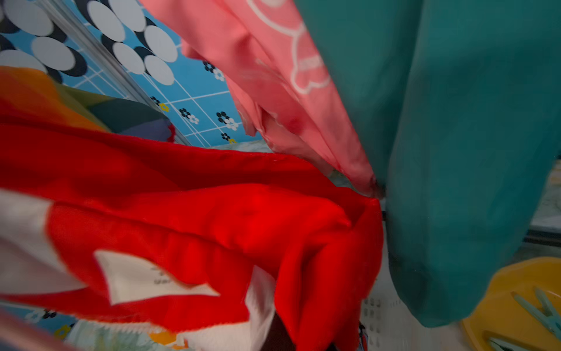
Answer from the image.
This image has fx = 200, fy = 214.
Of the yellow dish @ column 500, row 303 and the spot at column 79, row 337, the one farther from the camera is the spot at column 79, row 337.
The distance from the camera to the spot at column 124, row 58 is 62.5 cm.
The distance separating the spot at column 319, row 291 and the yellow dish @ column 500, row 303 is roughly 36.3 cm.
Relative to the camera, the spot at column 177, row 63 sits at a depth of 57.8 cm.
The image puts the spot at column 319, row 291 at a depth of 7.2 cm.
